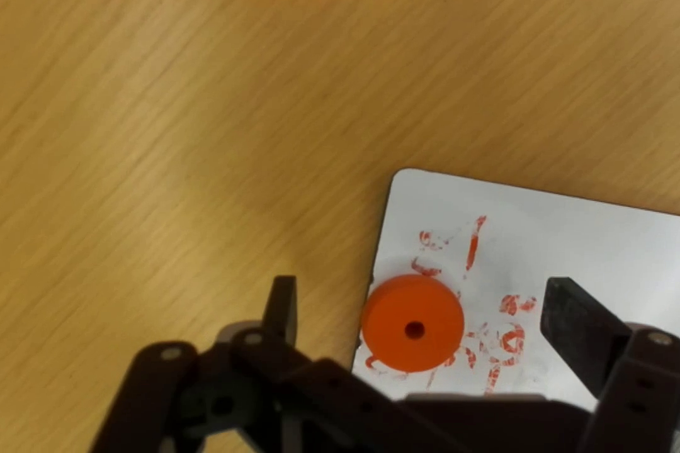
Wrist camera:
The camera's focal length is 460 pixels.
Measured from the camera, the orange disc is 16.8 centimeters away.
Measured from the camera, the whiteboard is 17.3 centimeters away.
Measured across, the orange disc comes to 3.7 centimeters.
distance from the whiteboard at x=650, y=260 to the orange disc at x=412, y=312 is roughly 9.2 centimeters
